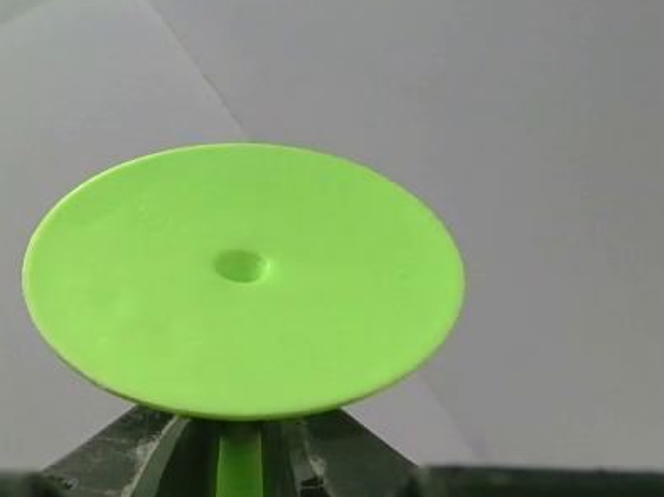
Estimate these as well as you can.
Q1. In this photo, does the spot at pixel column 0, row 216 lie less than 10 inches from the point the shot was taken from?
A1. No.

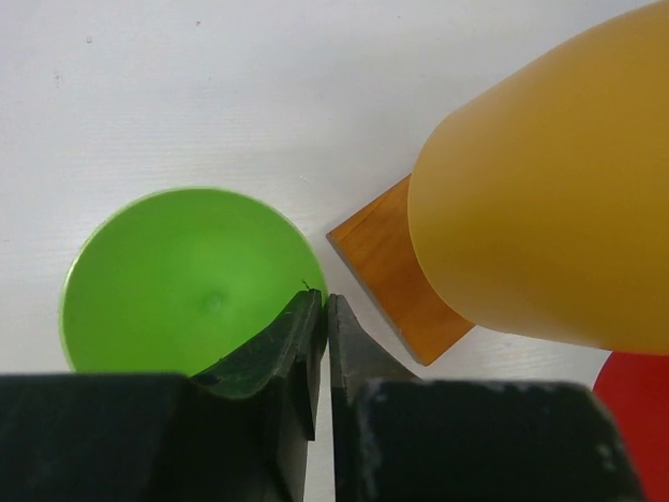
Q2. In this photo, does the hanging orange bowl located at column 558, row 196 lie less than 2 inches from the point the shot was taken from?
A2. No.

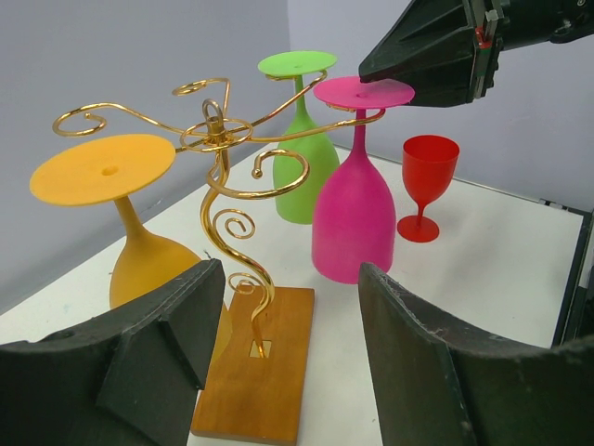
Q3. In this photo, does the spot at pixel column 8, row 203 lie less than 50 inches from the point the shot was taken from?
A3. Yes.

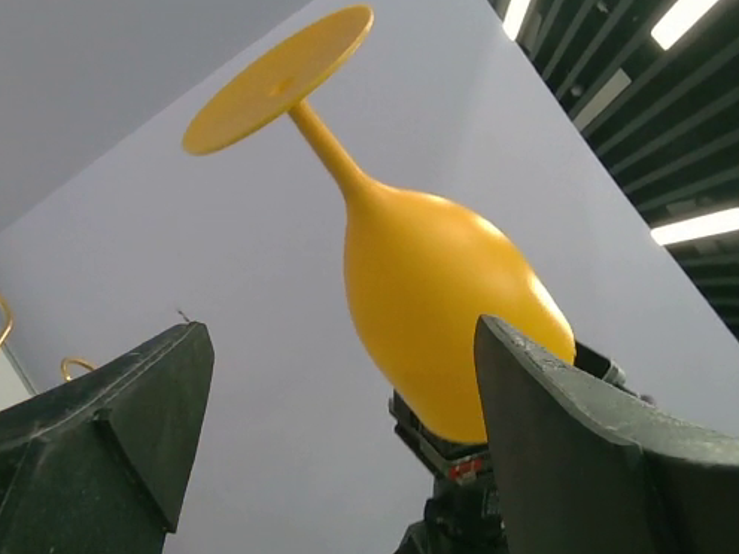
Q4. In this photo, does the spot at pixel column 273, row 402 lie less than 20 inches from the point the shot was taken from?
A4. No.

